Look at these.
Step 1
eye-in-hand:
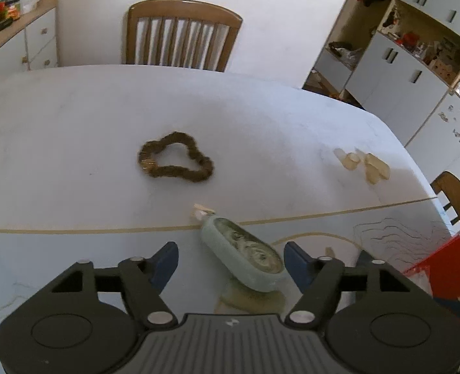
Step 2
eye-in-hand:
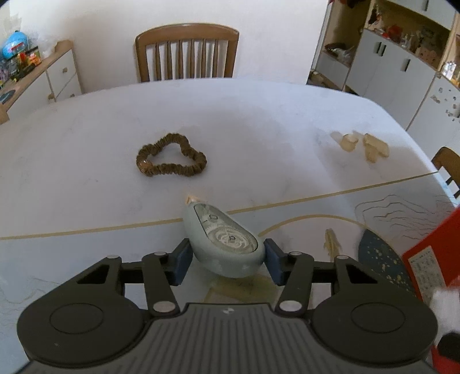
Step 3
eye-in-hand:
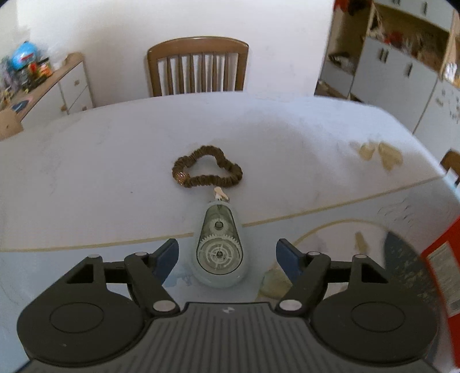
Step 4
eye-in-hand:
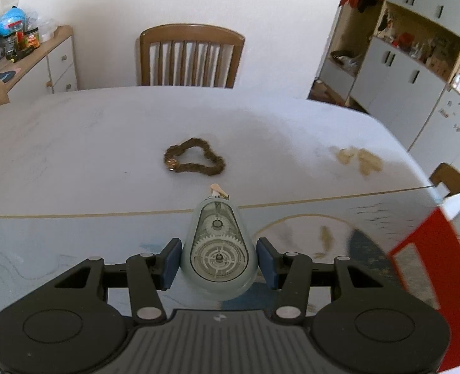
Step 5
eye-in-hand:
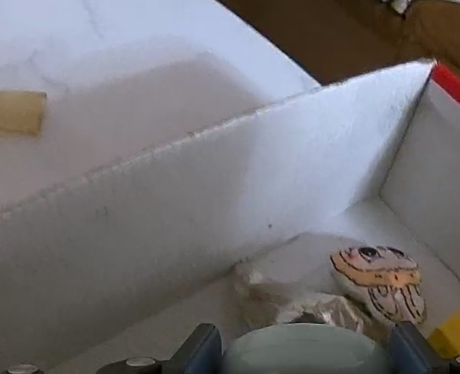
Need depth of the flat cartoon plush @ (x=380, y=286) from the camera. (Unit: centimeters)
Seen from the camera, the flat cartoon plush @ (x=380, y=286) lies at a depth of 26.3cm.
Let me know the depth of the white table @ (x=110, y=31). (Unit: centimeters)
From the lens, the white table @ (x=110, y=31) is about 44.5cm away.
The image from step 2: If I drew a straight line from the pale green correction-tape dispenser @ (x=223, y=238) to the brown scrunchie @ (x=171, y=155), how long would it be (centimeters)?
Taking depth into account, the pale green correction-tape dispenser @ (x=223, y=238) and the brown scrunchie @ (x=171, y=155) are 14.9cm apart.
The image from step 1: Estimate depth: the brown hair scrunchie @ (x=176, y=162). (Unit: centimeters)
The z-distance from the camera to the brown hair scrunchie @ (x=176, y=162) is 25.9cm.
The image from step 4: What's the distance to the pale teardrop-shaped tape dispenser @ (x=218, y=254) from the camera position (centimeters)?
Judging by eye, the pale teardrop-shaped tape dispenser @ (x=218, y=254) is 13.5cm from the camera.
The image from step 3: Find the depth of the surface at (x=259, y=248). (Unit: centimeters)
The surface at (x=259, y=248) has a depth from the camera of 19.7cm.
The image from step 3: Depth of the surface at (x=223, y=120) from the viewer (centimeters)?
The photo places the surface at (x=223, y=120) at a depth of 33.7cm.
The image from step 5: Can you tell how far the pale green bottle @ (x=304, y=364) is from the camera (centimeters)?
The distance from the camera to the pale green bottle @ (x=304, y=364) is 12.3cm.
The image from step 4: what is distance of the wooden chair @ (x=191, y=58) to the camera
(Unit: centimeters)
The range from the camera to the wooden chair @ (x=191, y=58) is 97.6cm.
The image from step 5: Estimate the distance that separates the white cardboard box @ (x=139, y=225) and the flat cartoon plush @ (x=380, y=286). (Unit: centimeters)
The direct distance between the white cardboard box @ (x=139, y=225) and the flat cartoon plush @ (x=380, y=286) works out to 12.5cm.
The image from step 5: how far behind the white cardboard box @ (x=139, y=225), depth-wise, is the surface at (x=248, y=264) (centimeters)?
The surface at (x=248, y=264) is farther from the camera than the white cardboard box @ (x=139, y=225) by 7.6cm.
